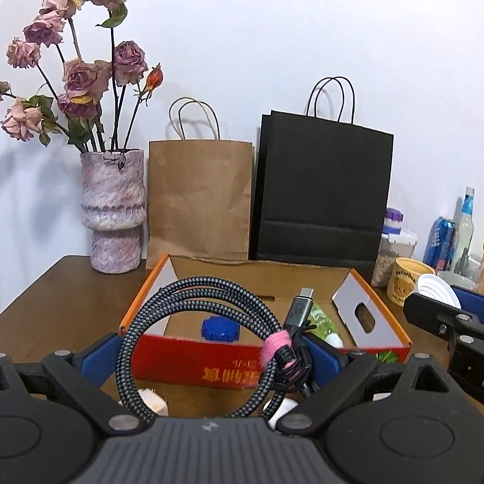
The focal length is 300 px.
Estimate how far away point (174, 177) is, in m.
0.56
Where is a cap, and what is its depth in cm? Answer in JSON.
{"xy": [218, 328], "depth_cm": 39.5}
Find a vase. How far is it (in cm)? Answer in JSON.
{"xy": [113, 188], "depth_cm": 49.5}
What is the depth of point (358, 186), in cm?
49.3
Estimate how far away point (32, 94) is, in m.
0.52
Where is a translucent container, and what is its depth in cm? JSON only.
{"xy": [394, 245], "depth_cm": 53.4}
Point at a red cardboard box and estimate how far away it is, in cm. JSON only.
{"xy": [172, 354], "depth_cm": 29.4}
